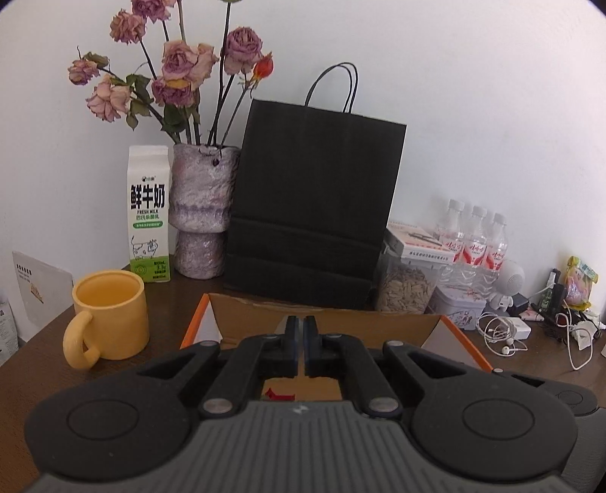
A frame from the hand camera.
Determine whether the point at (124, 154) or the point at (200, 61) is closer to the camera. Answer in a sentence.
The point at (200, 61) sits closer.
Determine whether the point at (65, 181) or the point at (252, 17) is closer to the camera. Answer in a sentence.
The point at (252, 17) sits closer.
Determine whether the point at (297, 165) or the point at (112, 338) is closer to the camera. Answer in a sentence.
The point at (112, 338) sits closer.
